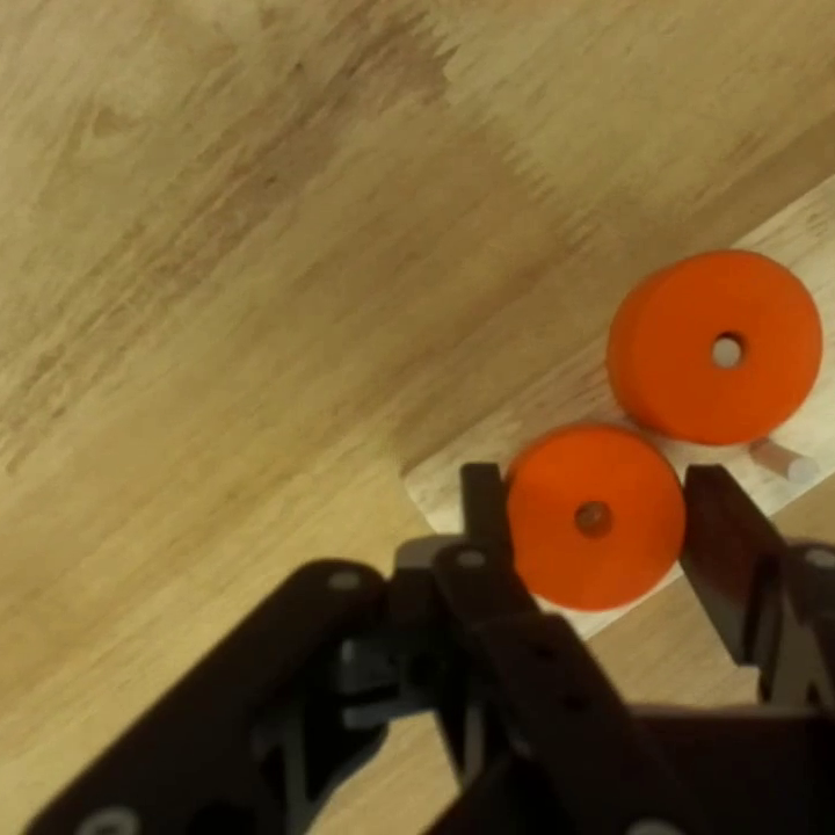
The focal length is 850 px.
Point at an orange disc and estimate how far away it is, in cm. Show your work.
Pixel: (716, 328)
Endpoints: (608, 347), (821, 347)
Size in pixels = 821 - 608 = 213 px
Actual size ≈ 3.9 cm
Distance from the camera = focal length * actual size / size in pixels = 850 * 3.9 / 213 = 15.6 cm
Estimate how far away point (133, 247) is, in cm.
18.5
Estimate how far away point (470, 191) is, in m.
0.184
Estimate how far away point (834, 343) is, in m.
0.186
